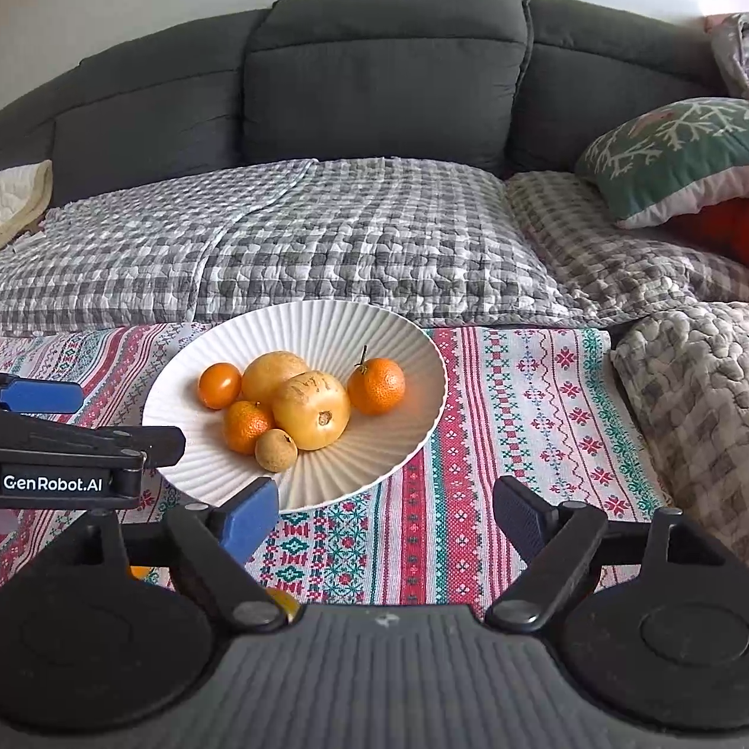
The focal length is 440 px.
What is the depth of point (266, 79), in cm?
75.4
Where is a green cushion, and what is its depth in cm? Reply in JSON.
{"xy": [686, 156], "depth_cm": 34.7}
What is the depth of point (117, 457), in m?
0.129
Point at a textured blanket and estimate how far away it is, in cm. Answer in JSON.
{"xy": [535, 407], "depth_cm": 31.7}
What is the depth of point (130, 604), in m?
0.052
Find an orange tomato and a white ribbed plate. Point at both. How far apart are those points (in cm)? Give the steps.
Orange tomato: at (218, 383), depth ≈ 30.1 cm
White ribbed plate: at (327, 333), depth ≈ 36.4 cm
Offset in the image plane ≈ 8.2 cm
Depth offset = 36.4 - 30.1 = 6.3 cm
Total distance = √(offset in the image plane² + depth offset²) = √(8.2² + 6.3²) = 10.3 cm
